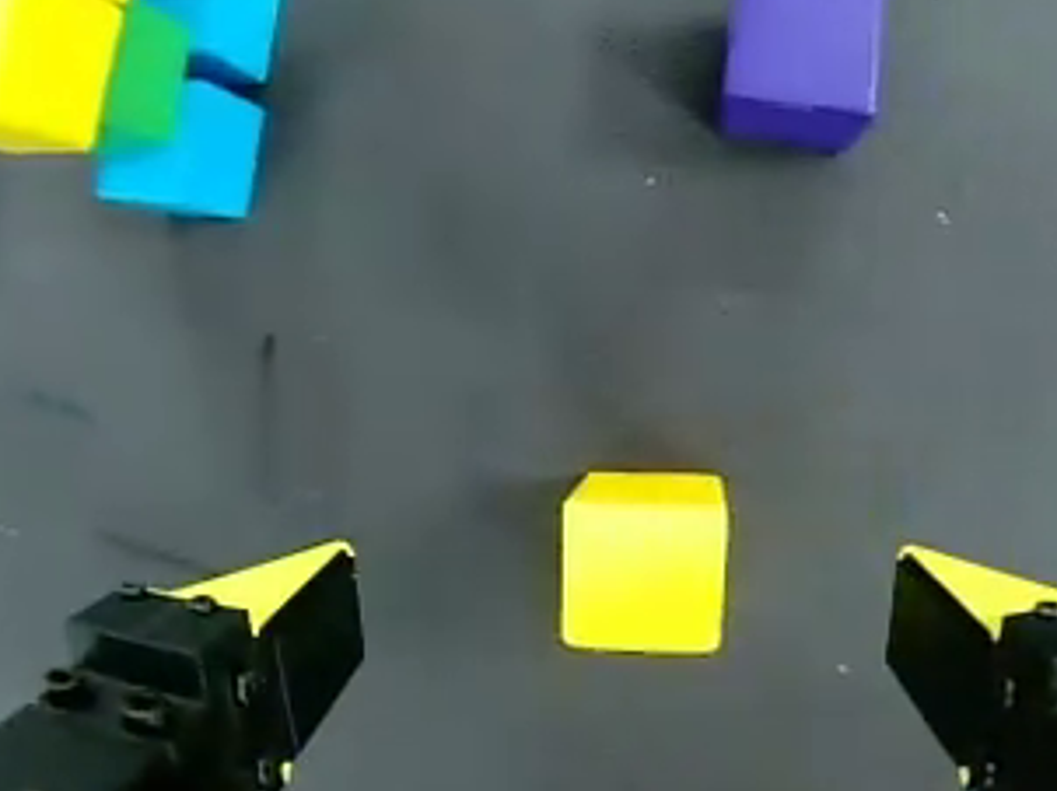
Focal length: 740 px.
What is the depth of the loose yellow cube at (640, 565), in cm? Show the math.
Actual size ≈ 3.0 cm
Opposite edges: (561, 565), (726, 565)
Size in pixels = 726 − 561 = 165 px
Depth = focal length × actual size / size in pixels = 740 × 3.0 / 165 = 13.5 cm
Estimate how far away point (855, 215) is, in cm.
15.8
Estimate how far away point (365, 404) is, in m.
0.166
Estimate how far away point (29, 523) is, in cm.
17.5
